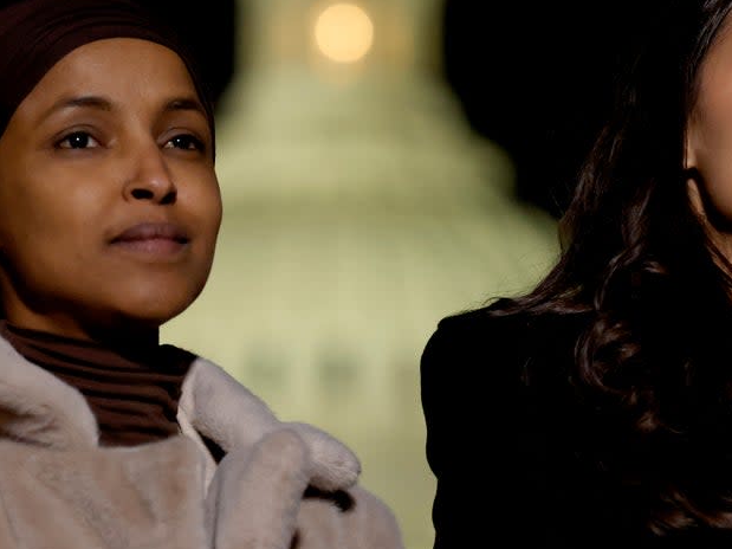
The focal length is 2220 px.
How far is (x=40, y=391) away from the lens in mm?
3113

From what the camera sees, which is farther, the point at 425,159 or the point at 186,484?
the point at 425,159

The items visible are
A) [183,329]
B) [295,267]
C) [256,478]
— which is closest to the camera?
[256,478]

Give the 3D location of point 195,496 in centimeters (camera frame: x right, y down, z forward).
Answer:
(-24, 32, 320)

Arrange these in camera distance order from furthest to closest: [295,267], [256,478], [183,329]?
[295,267] → [183,329] → [256,478]

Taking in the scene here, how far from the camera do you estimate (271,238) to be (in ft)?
81.9

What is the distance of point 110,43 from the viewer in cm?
330

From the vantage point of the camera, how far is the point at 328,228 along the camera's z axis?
2518cm

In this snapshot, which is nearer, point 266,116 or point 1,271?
point 1,271

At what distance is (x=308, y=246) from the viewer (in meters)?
25.1

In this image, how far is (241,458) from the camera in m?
3.25

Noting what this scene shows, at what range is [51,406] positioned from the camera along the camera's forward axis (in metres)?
3.12

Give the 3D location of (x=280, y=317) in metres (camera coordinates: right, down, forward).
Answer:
(-0.90, 0.46, 23.48)

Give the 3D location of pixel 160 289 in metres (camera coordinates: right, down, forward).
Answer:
(-0.30, 0.02, 3.19)

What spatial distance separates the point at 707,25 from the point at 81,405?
1.10 metres

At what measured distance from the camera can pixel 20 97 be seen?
3.24 metres

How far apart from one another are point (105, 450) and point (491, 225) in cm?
2250

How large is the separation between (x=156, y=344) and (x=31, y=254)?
0.28 m

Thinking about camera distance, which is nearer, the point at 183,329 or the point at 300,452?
the point at 300,452

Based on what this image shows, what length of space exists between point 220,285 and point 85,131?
68.5 feet

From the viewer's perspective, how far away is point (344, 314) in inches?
938

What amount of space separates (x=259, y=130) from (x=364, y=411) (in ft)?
13.8

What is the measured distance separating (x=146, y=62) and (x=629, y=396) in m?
0.87
